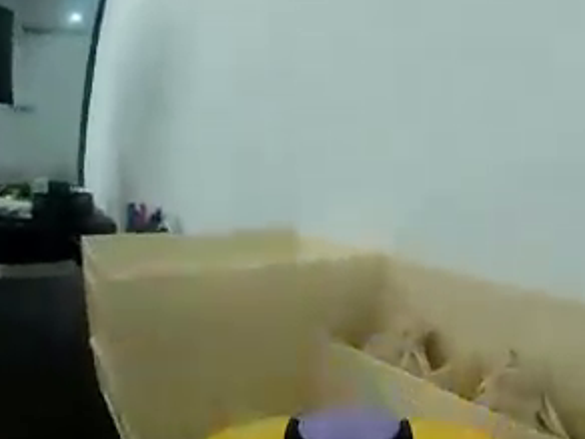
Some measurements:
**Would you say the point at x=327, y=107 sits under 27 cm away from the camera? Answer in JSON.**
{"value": false}

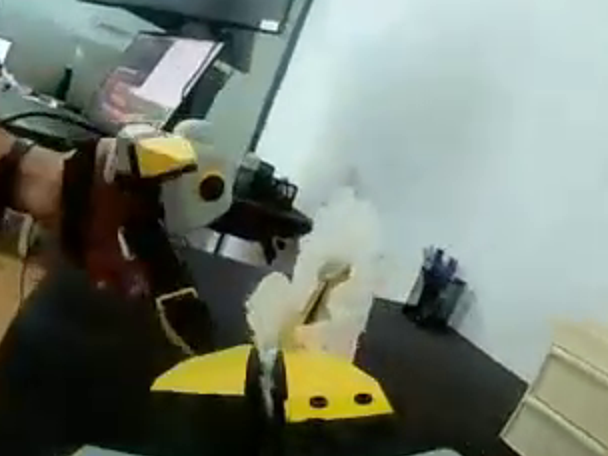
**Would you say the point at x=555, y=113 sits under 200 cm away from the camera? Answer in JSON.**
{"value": true}

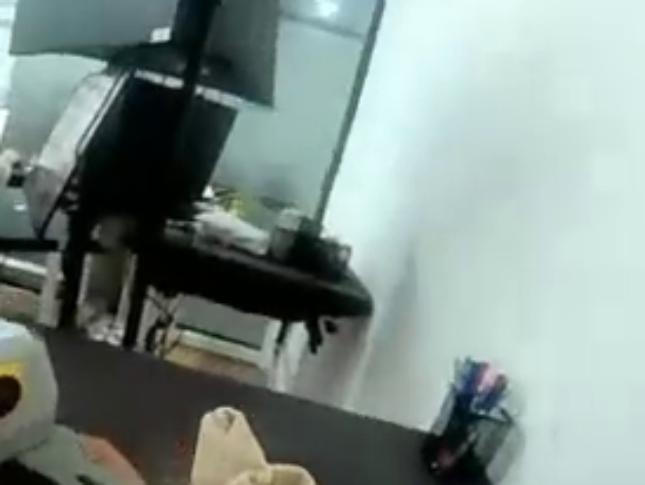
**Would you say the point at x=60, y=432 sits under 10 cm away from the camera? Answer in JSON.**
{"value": false}

